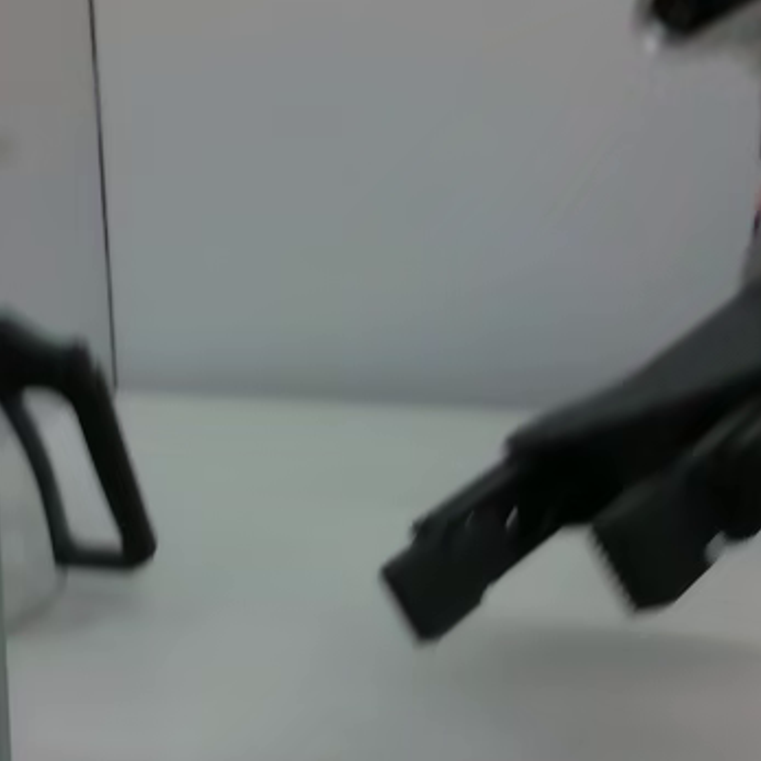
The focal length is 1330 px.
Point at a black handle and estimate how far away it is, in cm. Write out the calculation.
Position in the image: (29, 360)
Endpoints: (27, 325), (118, 569)
Span in the image = sqrt((118 - 27)^2 + (569 - 325)^2) = 260 px
Real span: about 9.9 cm
Depth = focal length * real span / span in the image = 1330 * 9.9 / 260 = 50.6 cm
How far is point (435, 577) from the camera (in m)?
0.27
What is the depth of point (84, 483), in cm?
66.2
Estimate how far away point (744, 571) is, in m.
0.52
